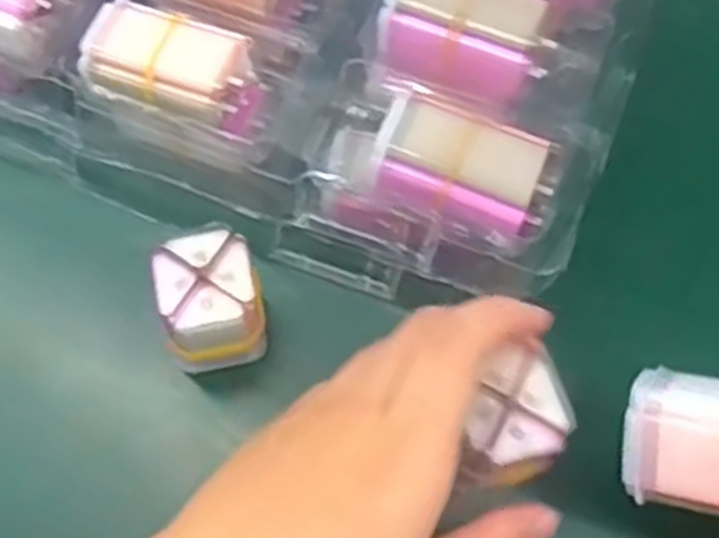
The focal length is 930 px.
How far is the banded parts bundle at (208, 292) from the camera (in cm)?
33.4
